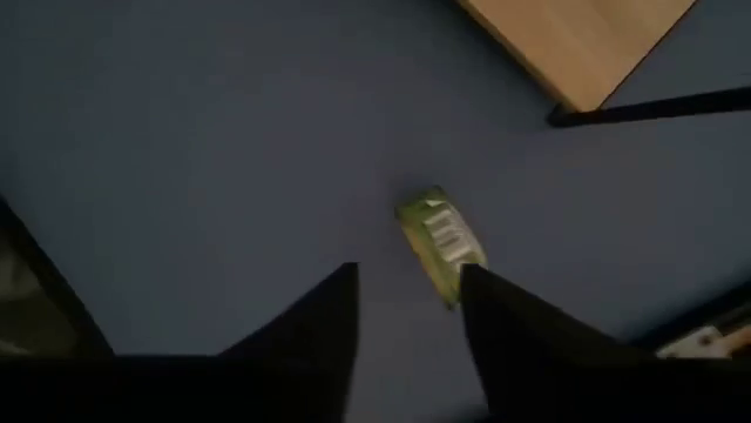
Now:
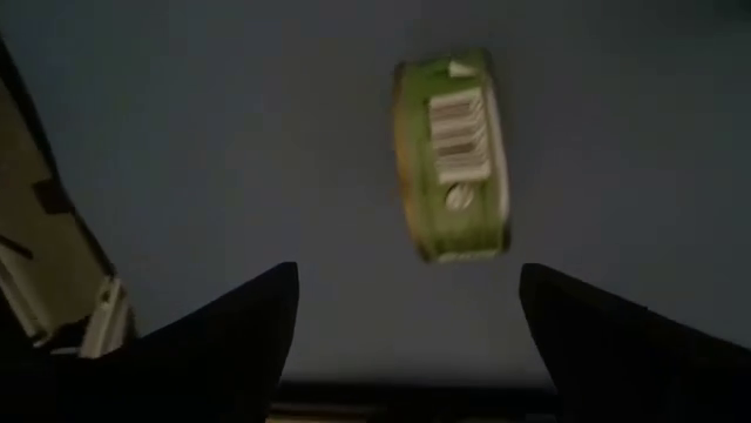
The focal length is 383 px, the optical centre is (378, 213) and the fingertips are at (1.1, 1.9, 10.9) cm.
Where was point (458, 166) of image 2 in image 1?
[453, 250]
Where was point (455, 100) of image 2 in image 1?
[438, 218]
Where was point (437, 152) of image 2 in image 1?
[439, 246]
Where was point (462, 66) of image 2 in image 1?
[434, 200]
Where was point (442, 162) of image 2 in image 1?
[444, 250]
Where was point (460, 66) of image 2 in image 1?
[432, 201]
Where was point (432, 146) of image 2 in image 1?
[435, 244]
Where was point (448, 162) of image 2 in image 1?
[447, 249]
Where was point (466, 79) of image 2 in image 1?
[439, 205]
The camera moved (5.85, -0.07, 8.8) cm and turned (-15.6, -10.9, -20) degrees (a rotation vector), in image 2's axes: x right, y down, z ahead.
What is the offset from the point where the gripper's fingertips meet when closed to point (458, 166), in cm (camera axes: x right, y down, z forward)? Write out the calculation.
Match in image 1: (453, 250)
Lens distortion: small
Without the rotation = (453, 250) rotated by (15.6, 10.9, 20) degrees = (532, 184)
Shift in x = 532 - 458 = 74 px
Pixels from centre = 532 - 378 = 154 px
Depth = (focal length * move right - pixels from centre * move ahead) / shift = (383 * 5.85 - 154 * 8.8) / 74 = (2240.55 - 1355.2) / 74 = 885.35 / 74 = 12.0 cm
Right of the camera = (x - centre x) * depth / focal length = (458 - 378) * 12.0 / 383 = 2.5 cm
Down from the camera = (y - centre y) * depth / focal length = (166 - 213) * 12.0 / 383 = -1.5 cm
From the fingertips = (right, down, depth) - fingertips = (2.5, -1.5, 12.0) - (1.1, 1.9, 10.9) = (1.4, -3.4, 1.1) cm
Between the fingers? no
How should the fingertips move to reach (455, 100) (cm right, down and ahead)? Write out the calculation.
Match in image 1: (438, 218)
Lens distortion: small
Without the rotation = (438, 218) rotated by (15.6, 10.9, 20) degrees = (531, 147)
Shift in x = 531 - 455 = 76 px
Pixels from centre = 531 - 378 = 153 px
Depth = (focal length * move right - pixels from centre * move ahead) / shift = (383 * 5.85 - 153 * 8.8) / 76 = (2240.55 - 1346.4) / 76 = 894.15 / 76 = 11.8 cm
Right of the camera = (x - centre x) * depth / focal length = (455 - 378) * 11.8 / 383 = 2.4 cm
Down from the camera = (y - centre y) * depth / focal length = (100 - 213) * 11.8 / 383 = -3.5 cm
From the fingertips = (right, down, depth) - fingertips = (2.4, -3.5, 11.8) - (1.1, 1.9, 10.9) = (1.3, -5.4, 0.9) cm
Between the fingers? no
